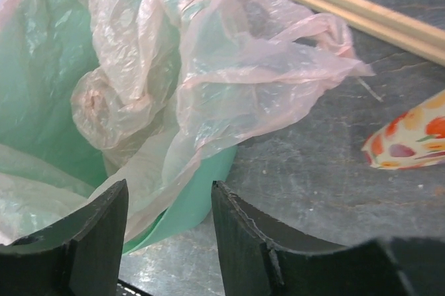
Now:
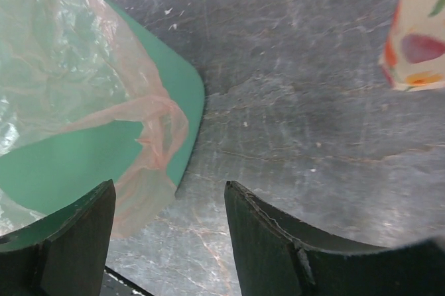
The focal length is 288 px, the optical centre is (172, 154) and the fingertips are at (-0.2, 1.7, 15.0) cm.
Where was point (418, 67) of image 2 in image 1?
[392, 158]
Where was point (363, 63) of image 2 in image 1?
[344, 145]
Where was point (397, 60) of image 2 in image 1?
[382, 152]
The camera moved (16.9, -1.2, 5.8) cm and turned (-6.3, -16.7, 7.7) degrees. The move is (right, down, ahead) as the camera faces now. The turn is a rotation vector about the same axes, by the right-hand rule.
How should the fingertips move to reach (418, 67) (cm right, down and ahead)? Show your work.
In image 1: (392, 158)
Lens distortion: small
Without the rotation = (392, 158) rotated by (6.3, 16.7, -7.7) degrees = (569, 74)
Parallax in x = 569 - 418 = 151 px
Pixels from centre = 569 - 172 = 397 px
Depth = (focal length · move right - pixels from centre · move ahead) / parallax = (288 · 16.9 - 397 · 5.8) / 151 = (4867.2 - 2302.6) / 151 = 2564.6 / 151 = 17.0 cm
Right of the camera ≈ 14.7 cm
Down from the camera ≈ -5.2 cm
Offset = (right, down, depth) - fingertips = (14.7, -5.2, 17.0) - (-0.2, 1.7, 15.0) = (14.9, -6.9, 2.0) cm
Is that point where the fingertips would close? no
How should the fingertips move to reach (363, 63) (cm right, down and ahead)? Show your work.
In image 1: (344, 145)
Lens distortion: small
Without the rotation = (344, 145) rotated by (6.3, 16.7, -7.7) degrees = (485, 69)
Parallax in x = 485 - 363 = 122 px
Pixels from centre = 485 - 172 = 313 px
Depth = (focal length · move right - pixels from centre · move ahead) / parallax = (288 · 16.9 - 313 · 5.8) / 122 = (4867.2 - 1815.4) / 122 = 3051.8 / 122 = 25.0 cm
Right of the camera ≈ 16.8 cm
Down from the camera ≈ -8.1 cm
Offset = (right, down, depth) - fingertips = (16.8, -8.1, 25.0) - (-0.2, 1.7, 15.0) = (17.0, -9.8, 10.0) cm
Is that point where the fingertips would close? no
